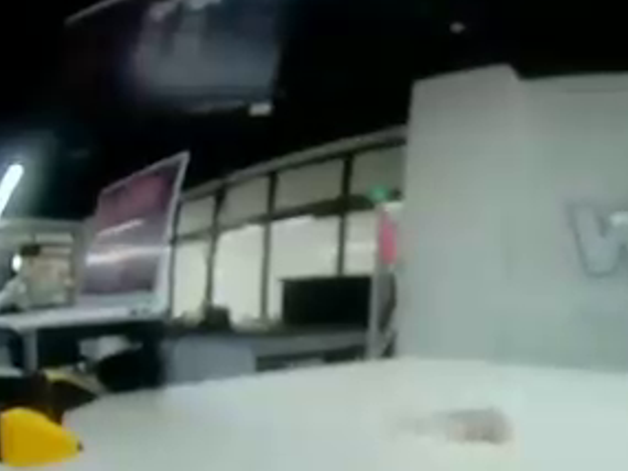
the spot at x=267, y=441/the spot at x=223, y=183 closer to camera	spot at x=267, y=441
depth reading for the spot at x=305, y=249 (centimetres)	459
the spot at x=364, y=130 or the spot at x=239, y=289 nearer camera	spot at x=364, y=130
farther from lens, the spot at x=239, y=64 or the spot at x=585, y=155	spot at x=585, y=155
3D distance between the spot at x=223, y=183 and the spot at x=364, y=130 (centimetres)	187
